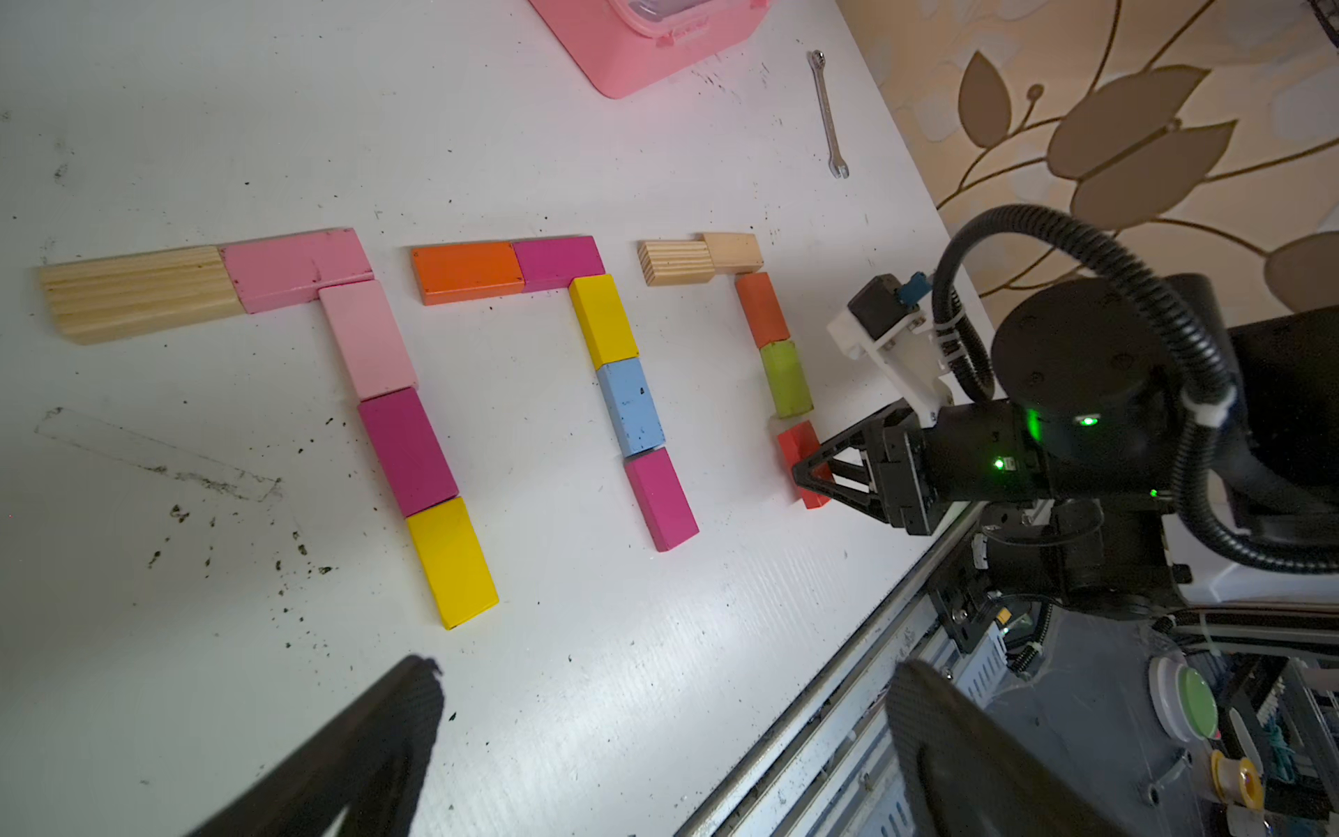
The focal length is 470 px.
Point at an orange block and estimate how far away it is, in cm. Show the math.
Position in the image: (462, 271)
Edge pixels: (417, 277), (518, 264)
Size in the image = √((518 - 417)² + (277 - 264)²) = 102 px
Real size ≈ 5.9 cm
Distance from the camera = focal length · real size / size in the image = 470 · 5.9 / 102 = 27.2 cm
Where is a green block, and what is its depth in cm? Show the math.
Position in the image: (783, 367)
Edge pixels: (776, 342), (796, 415)
Size in the image = √((796 - 776)² + (415 - 342)²) = 76 px
Real size ≈ 6.1 cm
Distance from the camera = focal length · real size / size in the image = 470 · 6.1 / 76 = 37.7 cm
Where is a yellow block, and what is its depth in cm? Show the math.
Position in the image: (439, 527)
Edge pixels: (433, 507), (473, 616)
Size in the image = √((473 - 433)² + (616 - 507)²) = 116 px
Real size ≈ 5.7 cm
Distance from the camera = focal length · real size / size in the image = 470 · 5.7 / 116 = 23.1 cm
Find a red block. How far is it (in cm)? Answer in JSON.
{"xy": [797, 443], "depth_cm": 39.1}
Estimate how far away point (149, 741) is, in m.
0.189
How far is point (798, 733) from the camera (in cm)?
32.8
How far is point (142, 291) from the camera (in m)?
0.212
